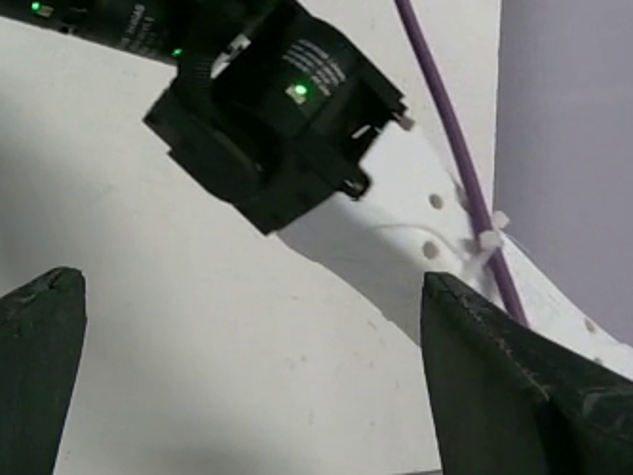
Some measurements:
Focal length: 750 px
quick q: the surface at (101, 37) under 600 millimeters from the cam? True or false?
True.

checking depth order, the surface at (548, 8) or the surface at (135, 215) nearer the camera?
surface at (135, 215)

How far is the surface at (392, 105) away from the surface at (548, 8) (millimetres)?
763

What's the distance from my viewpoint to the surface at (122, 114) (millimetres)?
502

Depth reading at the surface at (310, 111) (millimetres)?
288

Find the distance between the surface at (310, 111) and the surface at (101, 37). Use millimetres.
89

